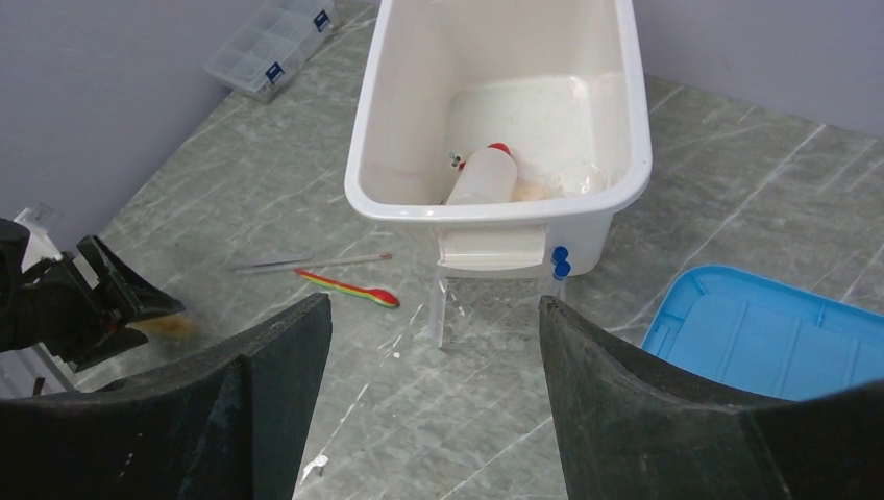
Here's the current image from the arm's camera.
Suppose a hand presses on the camera-view left side of the blue lid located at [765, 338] and shoves it sideways; will the blue lid go away from the gripper or toward the gripper?
A. toward the gripper
B. away from the gripper
Answer: B
If this photo were placed immediately to the right of another photo, would the blue lid be closer to the join than to this photo's outer edge?
A. yes
B. no
Answer: B
